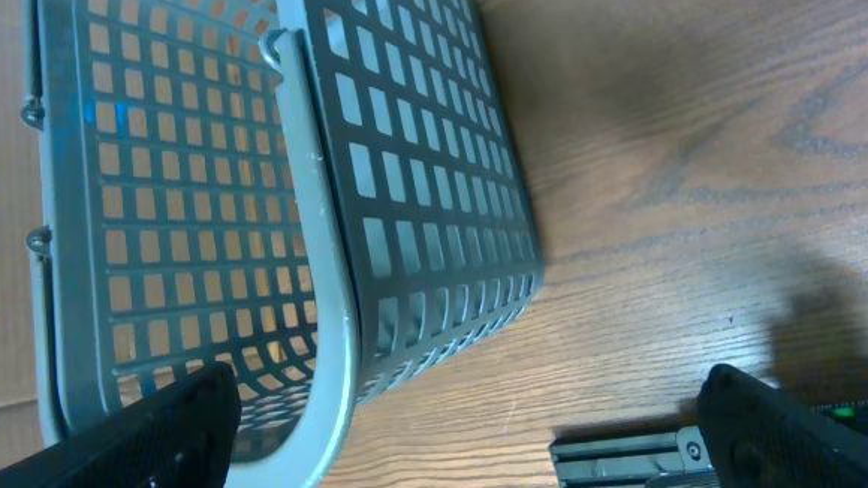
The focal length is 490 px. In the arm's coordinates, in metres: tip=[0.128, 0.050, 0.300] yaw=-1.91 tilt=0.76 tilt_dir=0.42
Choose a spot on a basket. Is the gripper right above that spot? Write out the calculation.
Basket: at (376, 201)
Going straight down, the gripper lands at: (695, 292)
Gap right in the image ≈ -0.086 m
Gap up in the image ≈ 0.048 m
Image right, in the arm's axes = (cos(yaw), sin(yaw)) = (cos(-1.91), sin(-1.91)) = (-0.333, -0.943)
Image up, in the arm's axes = (-sin(yaw), cos(yaw)) = (0.943, -0.333)
Move = gap right × image right + gap up × image up = -0.086 × (-0.333, -0.943) + 0.048 × (0.943, -0.333) = (0.074, 0.065) m
Target = tip + move = (0.128, 0.050) + (0.074, 0.065) = (0.202, 0.115) m
Distance to move = √(0.074² + 0.065²) = 0.098 m
Lined up (within 0.02 m)? 0.098 ≥ 0.02, so no
